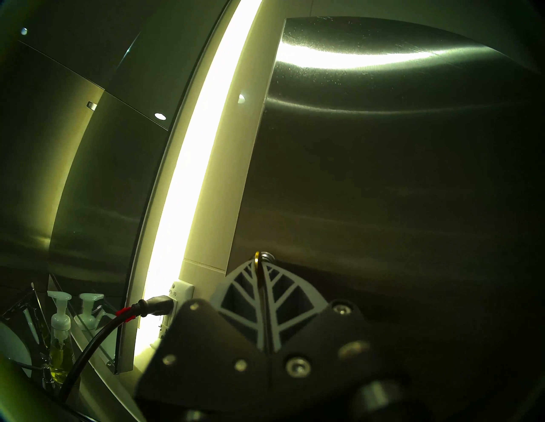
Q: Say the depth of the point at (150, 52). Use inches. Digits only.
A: 21.8
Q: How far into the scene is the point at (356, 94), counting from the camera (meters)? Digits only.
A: 0.156
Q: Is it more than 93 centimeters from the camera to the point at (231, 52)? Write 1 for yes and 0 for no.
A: 0
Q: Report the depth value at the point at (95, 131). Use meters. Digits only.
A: 0.573
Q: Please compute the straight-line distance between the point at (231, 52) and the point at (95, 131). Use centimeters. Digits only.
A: 51.8
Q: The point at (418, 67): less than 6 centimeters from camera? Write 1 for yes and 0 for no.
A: 0
